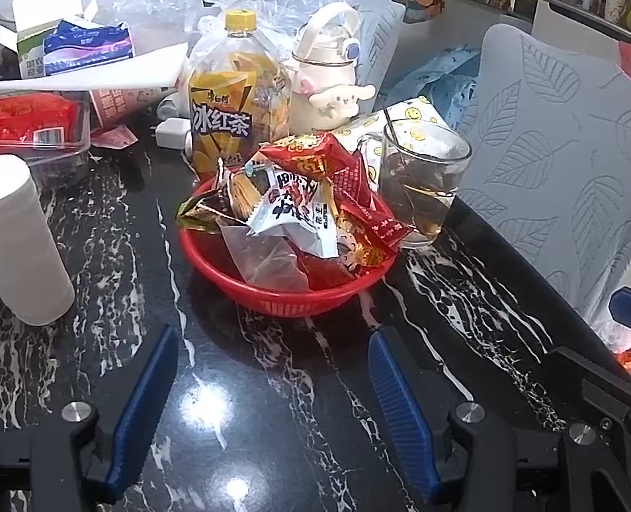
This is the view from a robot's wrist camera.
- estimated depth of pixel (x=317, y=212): 29.3 cm.
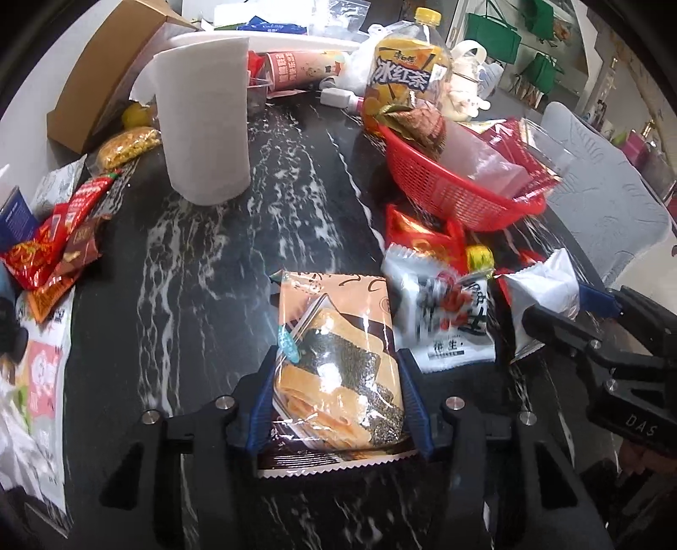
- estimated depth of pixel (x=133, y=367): 10.6 cm.
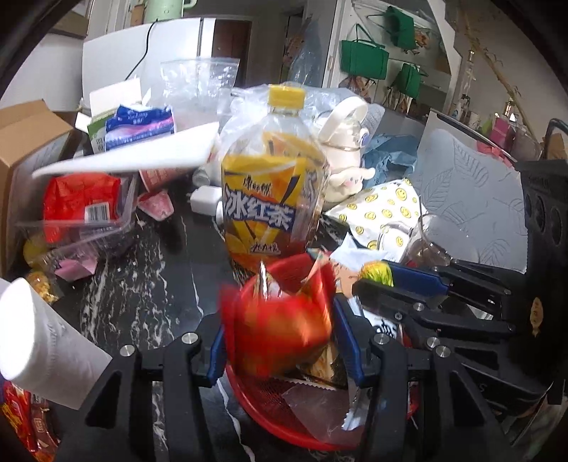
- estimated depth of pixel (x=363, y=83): 149.3 cm.
